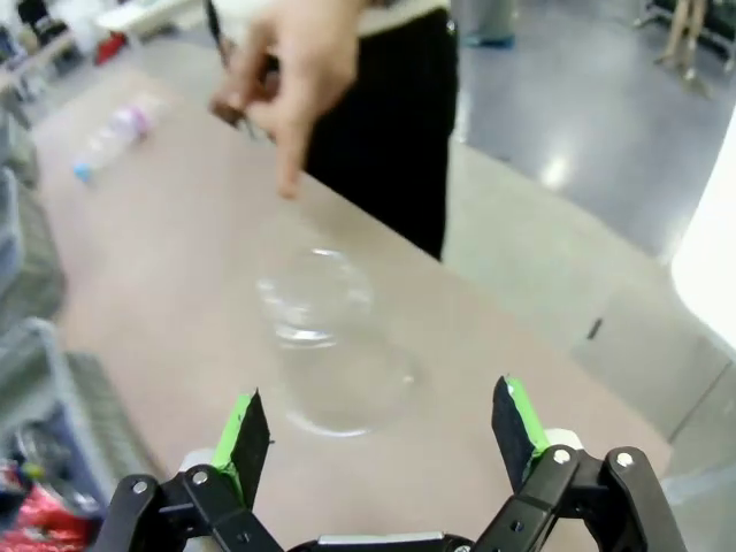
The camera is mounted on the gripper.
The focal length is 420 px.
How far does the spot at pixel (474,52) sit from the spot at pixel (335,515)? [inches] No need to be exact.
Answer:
My estimate is 114 inches.
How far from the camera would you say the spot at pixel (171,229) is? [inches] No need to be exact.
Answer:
Roughly 16 inches.
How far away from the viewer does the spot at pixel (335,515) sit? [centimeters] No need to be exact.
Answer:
23 centimeters.
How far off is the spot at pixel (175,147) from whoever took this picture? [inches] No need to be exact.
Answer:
It's about 20 inches away.
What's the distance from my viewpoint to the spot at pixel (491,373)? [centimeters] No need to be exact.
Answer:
28 centimeters.
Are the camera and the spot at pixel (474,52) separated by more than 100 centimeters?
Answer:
Yes
